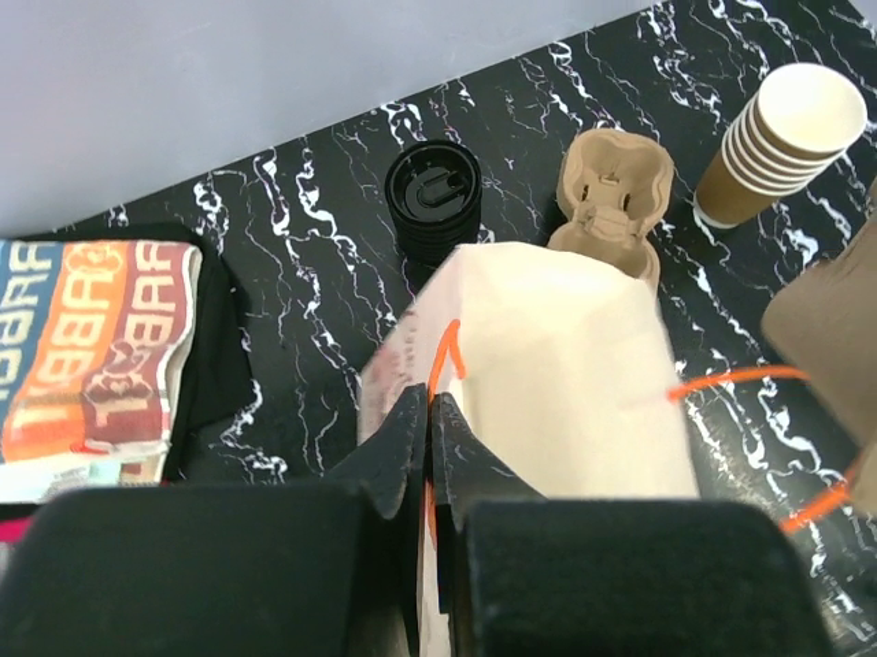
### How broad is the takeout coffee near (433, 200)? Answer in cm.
8.6 centimeters.

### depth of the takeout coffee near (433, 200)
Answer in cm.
50.0 centimeters.

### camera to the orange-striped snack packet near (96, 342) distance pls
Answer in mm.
493 millimeters.

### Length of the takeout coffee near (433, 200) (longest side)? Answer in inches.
5.0 inches.

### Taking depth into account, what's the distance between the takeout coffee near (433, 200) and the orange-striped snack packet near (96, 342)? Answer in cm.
34.1 centimeters.

